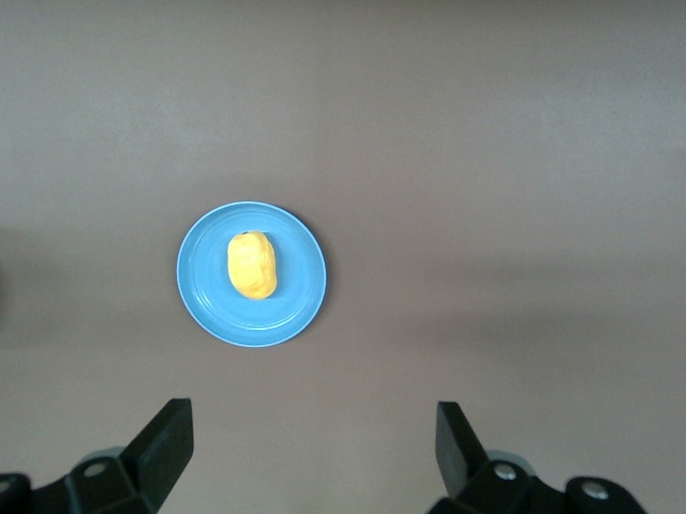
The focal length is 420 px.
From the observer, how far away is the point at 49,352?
1.959 ft

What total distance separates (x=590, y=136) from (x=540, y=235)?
0.458 ft

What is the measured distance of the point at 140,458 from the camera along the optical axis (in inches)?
4.43

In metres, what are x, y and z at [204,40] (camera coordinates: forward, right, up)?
(0.517, -0.178, 0.275)

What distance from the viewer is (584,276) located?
0.57 m

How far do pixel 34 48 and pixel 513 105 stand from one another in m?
0.61

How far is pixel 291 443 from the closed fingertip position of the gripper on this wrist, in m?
0.51

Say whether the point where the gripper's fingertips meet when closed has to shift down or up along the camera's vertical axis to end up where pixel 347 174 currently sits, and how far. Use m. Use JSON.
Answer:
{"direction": "up", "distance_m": 0.171}

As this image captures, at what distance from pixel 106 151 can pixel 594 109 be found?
0.64 metres

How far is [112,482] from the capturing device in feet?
0.33

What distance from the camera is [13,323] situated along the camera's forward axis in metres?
0.59

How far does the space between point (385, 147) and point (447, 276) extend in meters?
0.19

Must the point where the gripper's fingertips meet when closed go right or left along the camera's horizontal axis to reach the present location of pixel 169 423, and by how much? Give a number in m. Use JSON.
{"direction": "left", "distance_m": 0.045}

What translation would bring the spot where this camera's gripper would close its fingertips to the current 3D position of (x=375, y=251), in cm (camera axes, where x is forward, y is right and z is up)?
(40.0, 5.1, 7.0)

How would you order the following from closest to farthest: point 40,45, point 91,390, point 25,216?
point 40,45
point 25,216
point 91,390

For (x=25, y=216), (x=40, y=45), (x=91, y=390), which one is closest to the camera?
(x=40, y=45)

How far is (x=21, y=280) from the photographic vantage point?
578 mm

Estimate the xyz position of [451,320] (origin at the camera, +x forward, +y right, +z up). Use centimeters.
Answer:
(57.9, 14.8, -8.7)

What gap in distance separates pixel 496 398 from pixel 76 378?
24.23 inches

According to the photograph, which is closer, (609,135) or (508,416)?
(609,135)

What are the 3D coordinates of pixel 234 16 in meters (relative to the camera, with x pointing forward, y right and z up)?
(0.512, -0.139, 0.302)

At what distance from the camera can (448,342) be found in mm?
585

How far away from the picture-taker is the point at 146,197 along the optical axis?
0.56 m

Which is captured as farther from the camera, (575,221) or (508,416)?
(508,416)

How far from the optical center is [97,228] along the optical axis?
563 mm

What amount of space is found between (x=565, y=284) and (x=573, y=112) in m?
0.23

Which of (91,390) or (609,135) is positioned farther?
(91,390)
